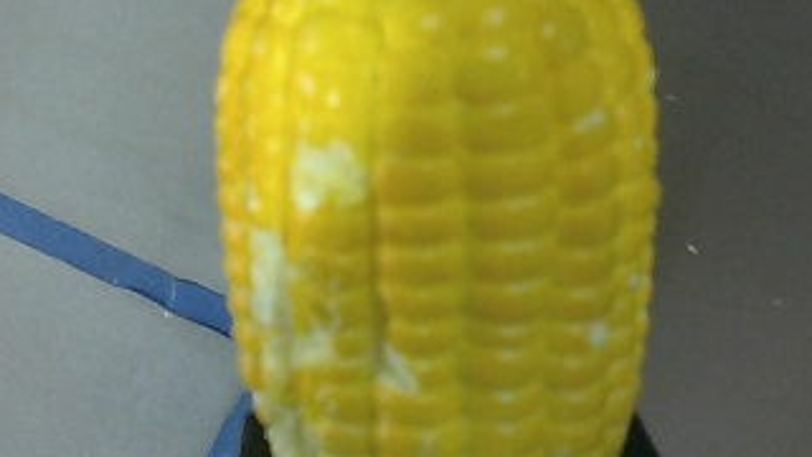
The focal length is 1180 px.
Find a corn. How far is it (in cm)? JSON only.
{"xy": [437, 85], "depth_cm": 11.6}
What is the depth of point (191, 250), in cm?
30.5
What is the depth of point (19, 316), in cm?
31.1
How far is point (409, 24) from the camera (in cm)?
11.8
